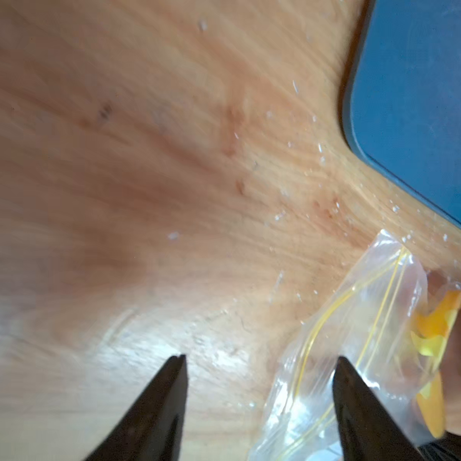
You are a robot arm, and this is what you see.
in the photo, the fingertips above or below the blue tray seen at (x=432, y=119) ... below
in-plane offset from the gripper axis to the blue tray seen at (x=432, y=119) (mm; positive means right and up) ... (154, 61)
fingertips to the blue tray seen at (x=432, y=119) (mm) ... 248
